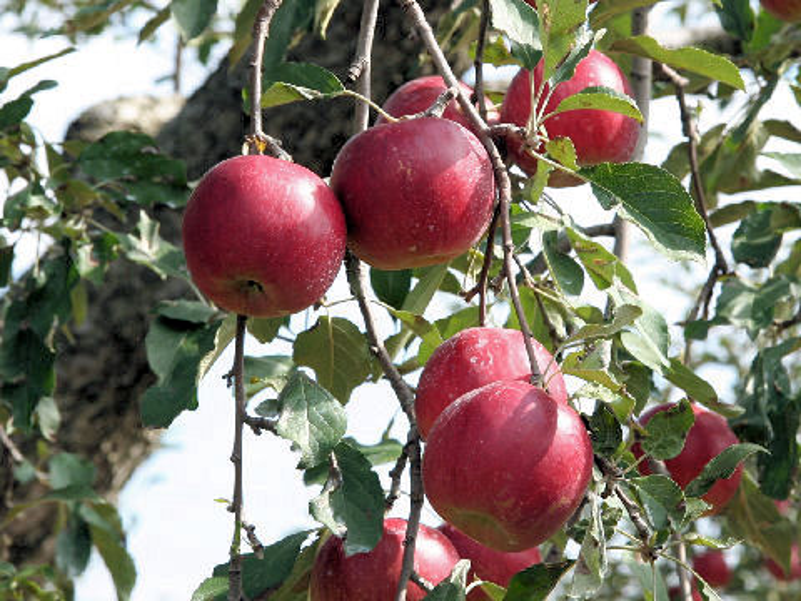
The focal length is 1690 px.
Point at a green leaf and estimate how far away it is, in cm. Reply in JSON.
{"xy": [683, 59], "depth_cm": 93.6}
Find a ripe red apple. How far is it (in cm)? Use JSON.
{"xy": [508, 464], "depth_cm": 75.1}
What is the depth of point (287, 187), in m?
0.780
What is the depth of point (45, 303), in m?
1.243
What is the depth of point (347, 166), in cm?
80.9
